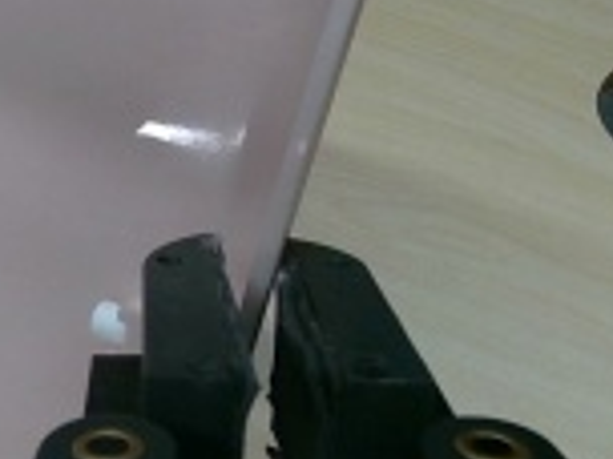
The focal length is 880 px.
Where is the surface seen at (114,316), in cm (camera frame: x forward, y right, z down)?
(16.7, -3.8, 1.7)

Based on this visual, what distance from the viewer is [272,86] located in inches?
6.43

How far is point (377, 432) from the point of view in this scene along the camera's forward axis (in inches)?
3.31

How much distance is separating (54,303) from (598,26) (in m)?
0.268

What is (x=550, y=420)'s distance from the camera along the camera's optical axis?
288mm

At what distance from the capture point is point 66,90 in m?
0.170

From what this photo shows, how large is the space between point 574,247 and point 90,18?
205 millimetres

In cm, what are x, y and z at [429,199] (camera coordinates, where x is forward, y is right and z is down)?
(32.5, 4.2, -1.1)

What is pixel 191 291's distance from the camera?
4.20 inches

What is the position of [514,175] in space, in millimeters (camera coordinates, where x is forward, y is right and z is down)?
(331, 72, -19)

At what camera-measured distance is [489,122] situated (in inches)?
13.43

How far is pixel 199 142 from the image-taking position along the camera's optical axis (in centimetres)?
16.7

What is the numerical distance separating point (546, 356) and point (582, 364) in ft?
0.037

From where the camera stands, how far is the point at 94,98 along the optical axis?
6.66 inches

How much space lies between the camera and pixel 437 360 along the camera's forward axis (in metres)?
0.296

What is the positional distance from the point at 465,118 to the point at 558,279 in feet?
0.233

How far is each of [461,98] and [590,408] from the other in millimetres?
124

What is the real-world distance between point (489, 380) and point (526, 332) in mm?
22
